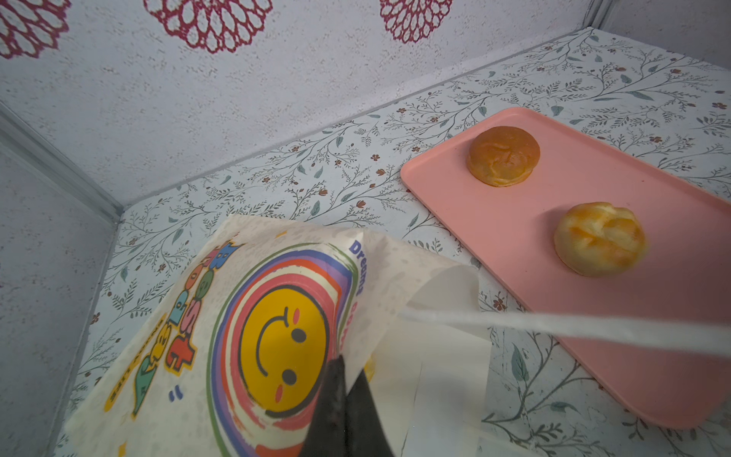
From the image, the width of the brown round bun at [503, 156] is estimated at 88 millimeters.
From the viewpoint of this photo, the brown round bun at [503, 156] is 355 millimeters away.
